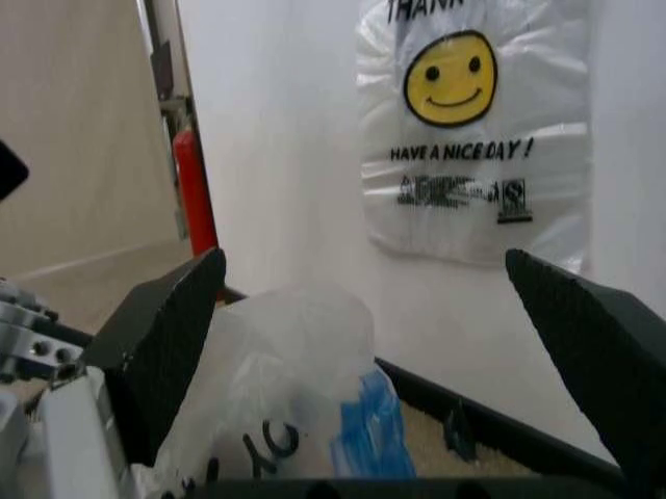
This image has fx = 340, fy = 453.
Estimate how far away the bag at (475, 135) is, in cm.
43.6
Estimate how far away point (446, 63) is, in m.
0.43
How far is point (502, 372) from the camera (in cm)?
48.3
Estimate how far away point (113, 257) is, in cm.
181.9
